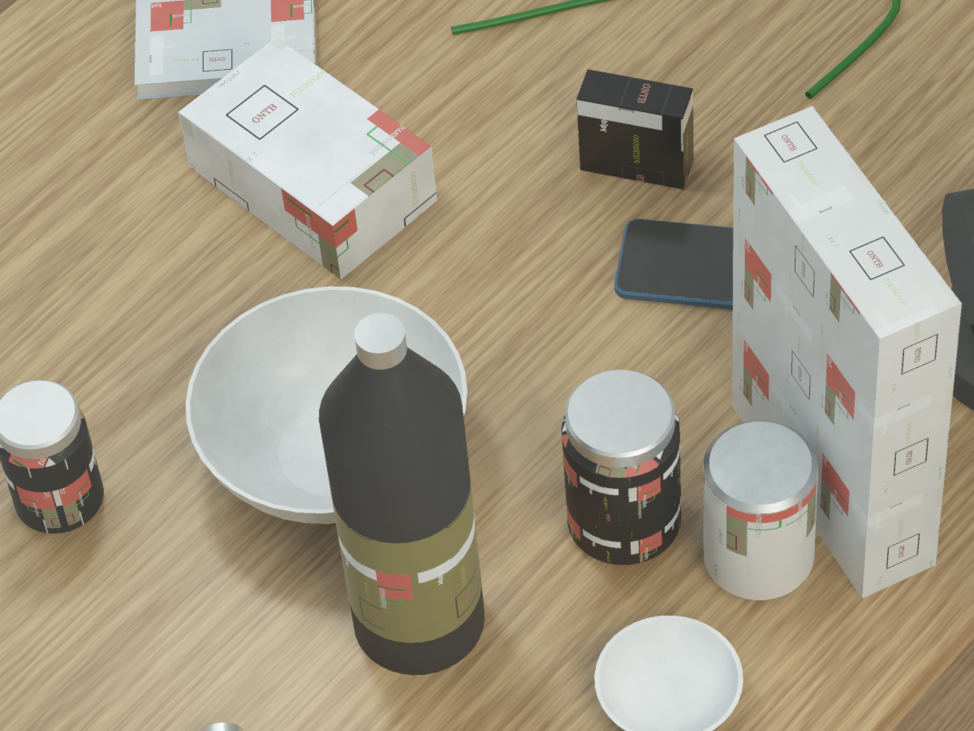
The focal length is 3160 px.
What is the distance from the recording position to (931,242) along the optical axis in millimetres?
2277

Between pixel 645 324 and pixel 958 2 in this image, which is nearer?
pixel 645 324

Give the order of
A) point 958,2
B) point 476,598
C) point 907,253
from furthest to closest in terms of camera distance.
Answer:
point 958,2
point 476,598
point 907,253

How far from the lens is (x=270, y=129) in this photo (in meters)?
2.296

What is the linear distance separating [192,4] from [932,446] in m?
0.753

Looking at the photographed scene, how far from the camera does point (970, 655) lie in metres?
3.099

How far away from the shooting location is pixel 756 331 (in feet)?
6.837

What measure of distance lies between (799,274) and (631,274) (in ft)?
1.045

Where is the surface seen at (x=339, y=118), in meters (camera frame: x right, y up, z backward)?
(-0.107, 0.180, -2.299)

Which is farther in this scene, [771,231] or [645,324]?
[645,324]

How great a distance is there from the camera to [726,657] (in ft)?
6.743

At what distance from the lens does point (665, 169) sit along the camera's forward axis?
7.571ft

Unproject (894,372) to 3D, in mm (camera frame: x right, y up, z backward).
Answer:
(246, -4, -1907)

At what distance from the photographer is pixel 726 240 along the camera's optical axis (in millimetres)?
2279

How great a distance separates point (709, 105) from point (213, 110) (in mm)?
372

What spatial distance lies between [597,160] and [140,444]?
0.401 metres

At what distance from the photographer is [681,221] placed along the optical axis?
2.303 meters
